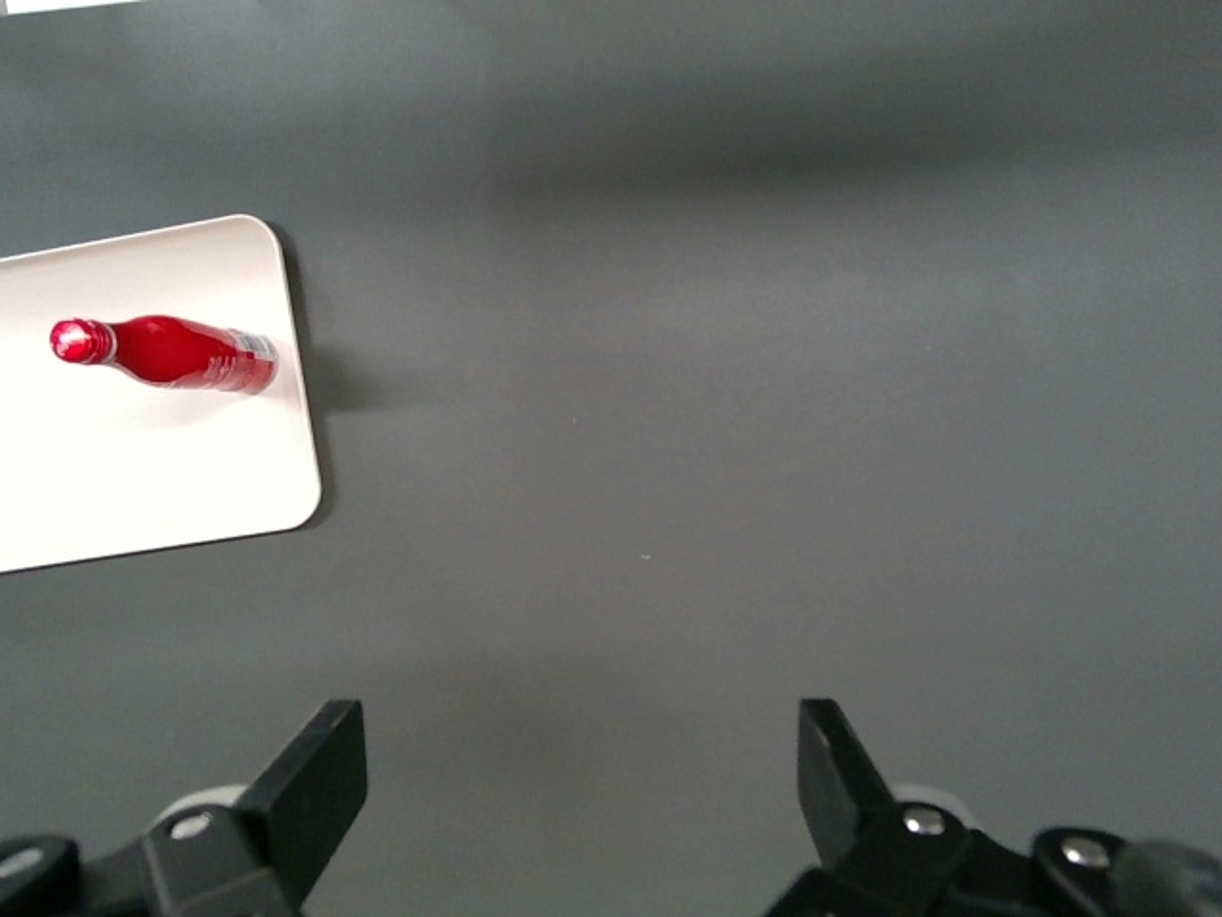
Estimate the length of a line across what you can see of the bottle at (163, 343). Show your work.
True size ≈ 4.7 cm
Edges: (156, 384), (169, 318)
Size in the image = √((169 - 156)² + (384 - 318)²) = 67 px
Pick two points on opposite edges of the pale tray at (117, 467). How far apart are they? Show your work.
True size ≈ 26.9 cm
Edges: (117, 239), (163, 547)
Size in the image = √((163 - 117)² + (547 - 239)²) = 311 px
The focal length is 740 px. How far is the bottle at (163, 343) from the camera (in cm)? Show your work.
Depth = focal length × true size / size in the image = 740 × 4.7 / 67 = 51.9 cm
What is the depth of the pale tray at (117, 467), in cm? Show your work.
Depth = focal length × true size / size in the image = 740 × 26.9 / 311 = 64.0 cm
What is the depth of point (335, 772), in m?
0.13
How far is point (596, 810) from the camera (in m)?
0.62
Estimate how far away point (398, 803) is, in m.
0.64
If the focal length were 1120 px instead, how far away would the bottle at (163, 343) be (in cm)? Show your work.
Depth = focal length × true size / size in the image = 1120 × 4.7 / 67 = 78.6 cm
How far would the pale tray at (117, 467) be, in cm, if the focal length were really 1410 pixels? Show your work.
Depth = focal length × true size / size in the image = 1410 × 26.9 / 311 = 122.0 cm
